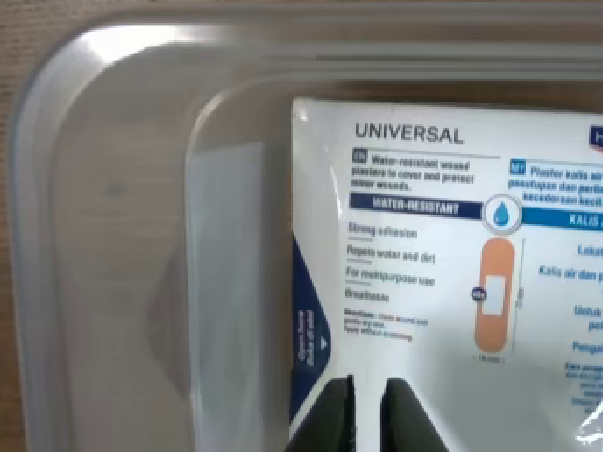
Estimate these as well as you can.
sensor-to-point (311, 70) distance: 16.0 centimetres
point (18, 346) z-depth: 20.7 centimetres
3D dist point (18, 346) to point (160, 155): 8.7 centimetres
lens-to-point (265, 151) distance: 16.8 centimetres
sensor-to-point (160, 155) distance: 17.9 centimetres
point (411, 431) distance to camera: 7.2 centimetres
